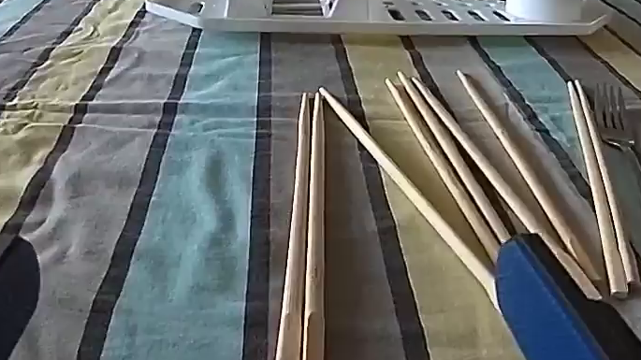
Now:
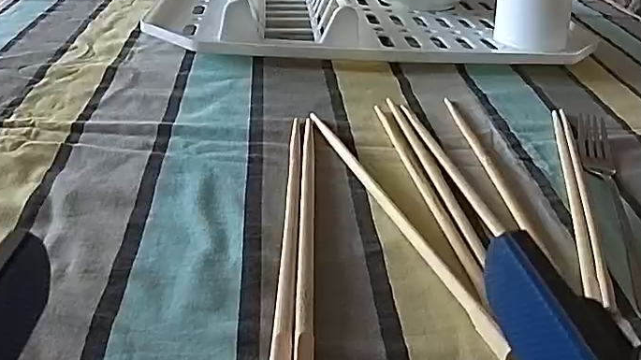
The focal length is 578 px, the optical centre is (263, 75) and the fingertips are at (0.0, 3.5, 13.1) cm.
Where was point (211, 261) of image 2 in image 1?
[218, 240]
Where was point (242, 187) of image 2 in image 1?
[250, 164]
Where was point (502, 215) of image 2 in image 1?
[520, 188]
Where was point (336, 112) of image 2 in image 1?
[346, 86]
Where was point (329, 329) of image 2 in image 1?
[341, 309]
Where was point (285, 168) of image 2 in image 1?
[295, 144]
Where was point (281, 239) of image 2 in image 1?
[290, 216]
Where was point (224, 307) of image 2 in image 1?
[231, 287]
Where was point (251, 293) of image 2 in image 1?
[259, 272]
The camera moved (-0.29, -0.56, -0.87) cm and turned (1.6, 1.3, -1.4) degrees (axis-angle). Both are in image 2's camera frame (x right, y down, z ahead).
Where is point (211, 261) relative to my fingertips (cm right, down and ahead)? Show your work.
In image 1: (218, 240)
Lens distortion: too large to triangulate
Depth ≈ 22.3 cm
Right of the camera ≈ -2.1 cm
Down from the camera ≈ 7.5 cm
Offset = (right, down, depth) - fingertips = (-2.1, 7.5, 22.3) - (0.0, 3.5, 13.1) = (-2.1, 4.0, 9.2) cm
Between the fingers? no
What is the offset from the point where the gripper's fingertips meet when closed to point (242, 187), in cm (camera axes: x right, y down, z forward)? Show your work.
In image 1: (250, 164)
Lens distortion: small
Without the rotation = (250, 164) rotated by (-1.6, -1.3, 1.4) degrees = (234, 180)
Disparity in x = 234 - 242 = -8 px, too small to triangulate
Depth ≈ 27.3 cm
Right of the camera = (x - centre x) × depth / focal length = (242 - 263) × 27.3 / 578 = -1.0 cm
Down from the camera = (y - centre y) × depth / focal length = (187 - 75) × 27.3 / 578 = 5.3 cm
Offset = (right, down, depth) - fingertips = (-1.0, 5.3, 27.3) - (0.0, 3.5, 13.1) = (-1.0, 1.8, 14.2) cm
Between the fingers? no
